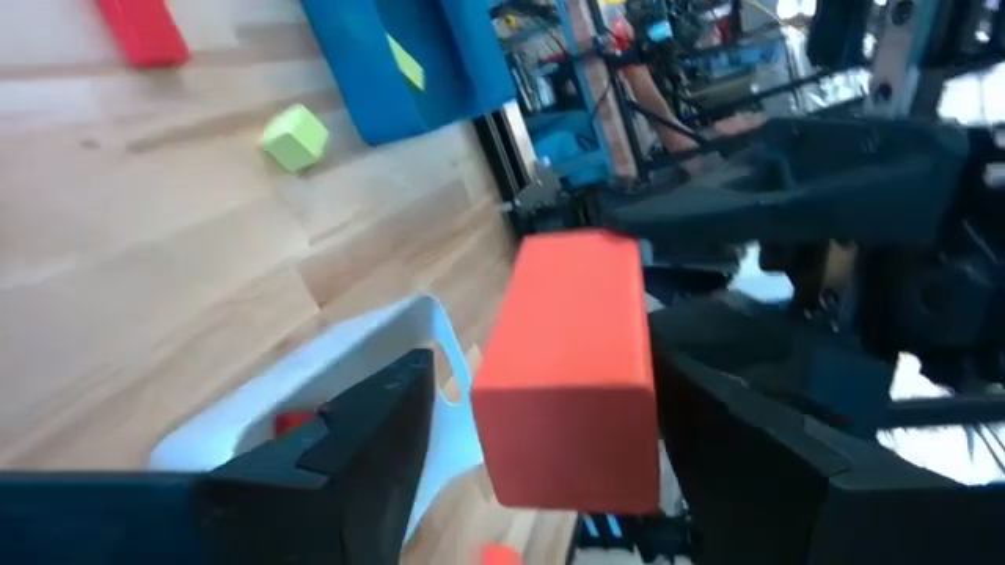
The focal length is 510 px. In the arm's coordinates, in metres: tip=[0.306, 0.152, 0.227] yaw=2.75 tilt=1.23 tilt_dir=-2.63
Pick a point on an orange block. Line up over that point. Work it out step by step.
Orange block: pixel (562, 391)
Spot straight below the gripper: (33, 464)
Gap right in the picture ≈ -0.023 m (measured parallel to the ground, though from here the point appears right of the landing spot)
Gap up in the picture ≈ -0.010 m (measured parallel to the ground, though from here the point appears above the landing spot)
Picture right, in the arm's axes = (cos(yaw), sin(yaw)) = (cos(2.75), sin(2.75)) = (-0.924, 0.382)
Picture up, in the arm's axes = (-sin(yaw), cos(yaw)) = (-0.382, -0.924)
Move = gap right × picture right + gap up × picture up = -0.023 × (-0.924, 0.382) + (-0.010) × (-0.382, -0.924) = (0.025, 0.000) m
Goal = tip + move = (0.306, 0.152) + (0.025, 0.000) = (0.331, 0.152) m
Distance to move = √(0.025² + 0.000²) = 0.025 m
Lined up already (within 0.02 m)? 0.025 ≥ 0.02, so no
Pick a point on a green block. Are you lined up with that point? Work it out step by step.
Green block: pixel (294, 138)
Spot straight below the gripper: (33, 464)
Gap right in the picture ≈ 0.058 m
Gap up in the picture ≈ 0.223 m
Picture right, in the arm's axes = (cos(yaw), sin(yaw)) = (cos(2.75), sin(2.75)) = (-0.924, 0.382)
Picture up, in the arm's axes = (-sin(yaw), cos(yaw)) = (-0.382, -0.924)
Move = gap right × picture right + gap up × picture up = 0.058 × (-0.924, 0.382) + 0.223 × (-0.382, -0.924) = (-0.139, -0.184) m
Goal = tip + move = (0.306, 0.152) + (-0.139, -0.184) = (0.167, -0.032) m
Distance to move = √((-0.139)² + (-0.184)²) = 0.231 m
Lined up (within 0.02 m)? 0.231 ≥ 0.02, so no
